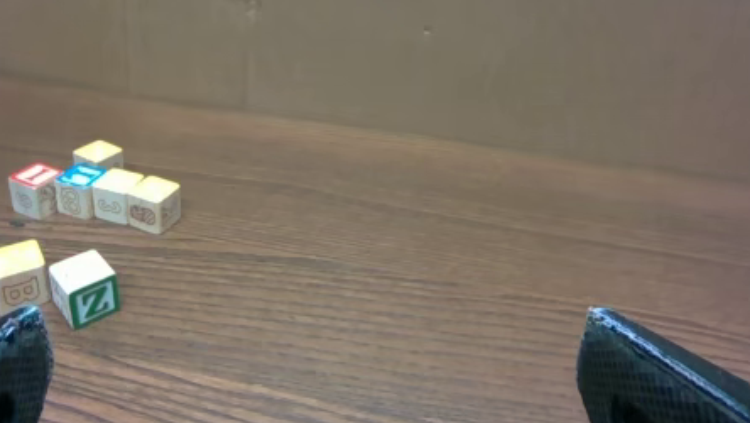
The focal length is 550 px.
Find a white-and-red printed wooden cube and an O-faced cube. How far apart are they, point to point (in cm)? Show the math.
White-and-red printed wooden cube: at (32, 188), depth ≈ 41.5 cm
O-faced cube: at (85, 288), depth ≈ 32.2 cm
Difference in the image plane ≈ 9.3 cm
Depth difference = 41.5 - 32.2 = 9.3 cm
Total distance = √(difference in the image plane² + depth difference²) = √(9.3² + 9.3²) = 13.2 cm
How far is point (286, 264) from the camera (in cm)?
40.1
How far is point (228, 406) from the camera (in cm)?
29.0
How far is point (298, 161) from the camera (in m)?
0.549
